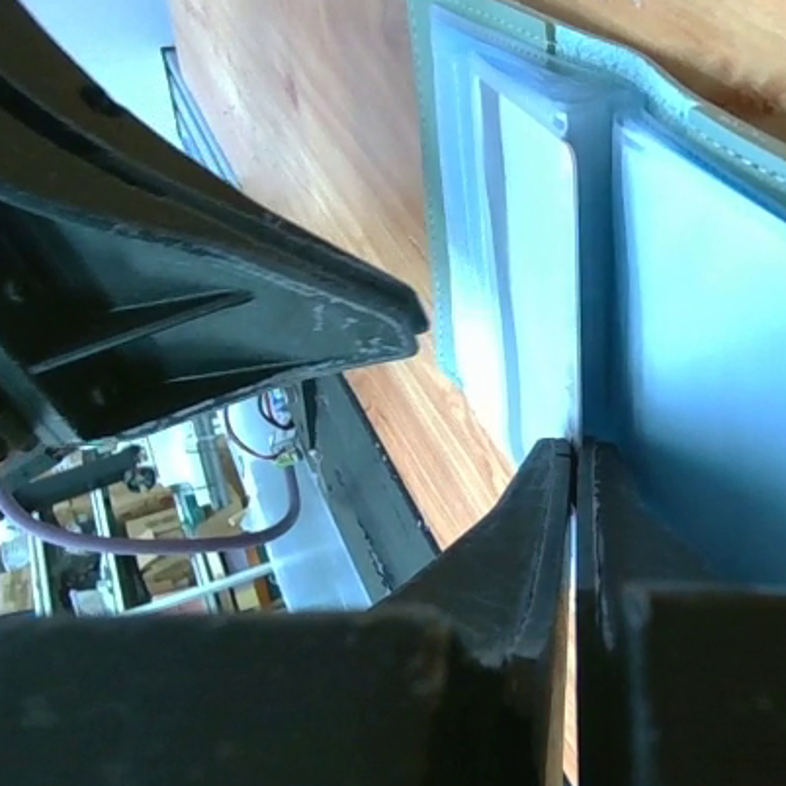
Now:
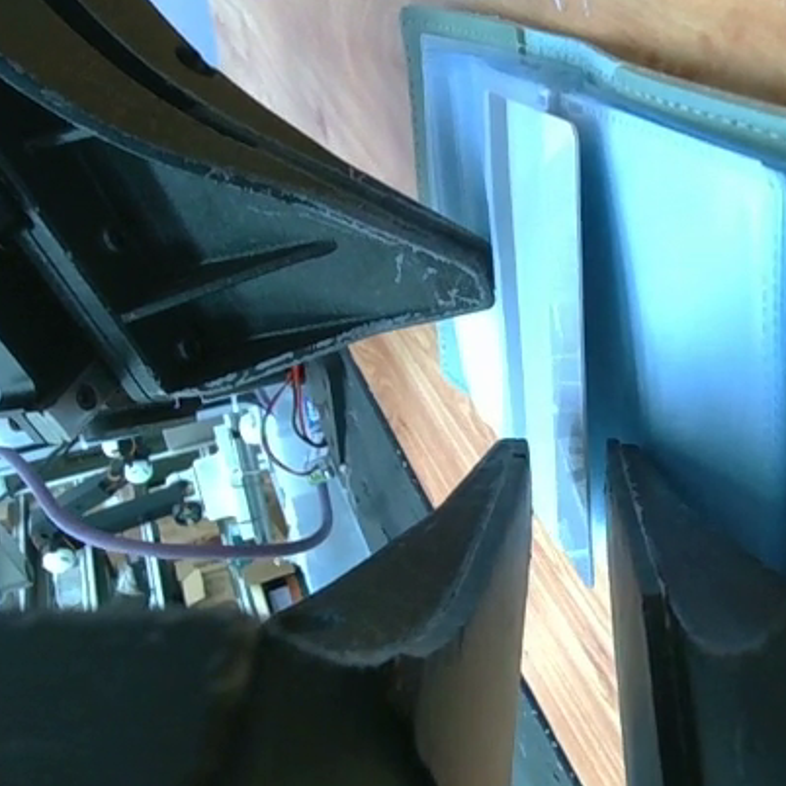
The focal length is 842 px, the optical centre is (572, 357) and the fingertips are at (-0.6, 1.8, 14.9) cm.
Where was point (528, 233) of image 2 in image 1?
[530, 250]
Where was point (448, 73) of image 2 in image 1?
[450, 57]
